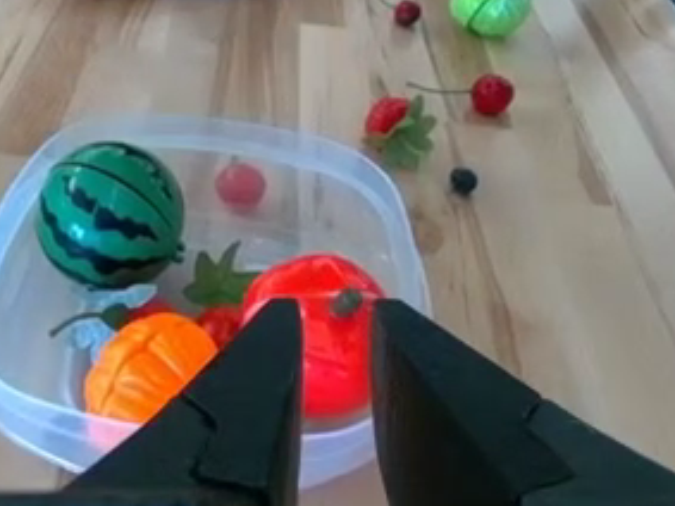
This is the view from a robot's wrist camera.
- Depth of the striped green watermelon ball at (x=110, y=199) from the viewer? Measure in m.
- 0.31 m.
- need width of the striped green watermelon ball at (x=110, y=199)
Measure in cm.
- 6 cm.
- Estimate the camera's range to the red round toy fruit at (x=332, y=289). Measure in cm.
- 28 cm.
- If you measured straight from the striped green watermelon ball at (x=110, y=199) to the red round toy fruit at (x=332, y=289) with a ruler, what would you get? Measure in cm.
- 10 cm.
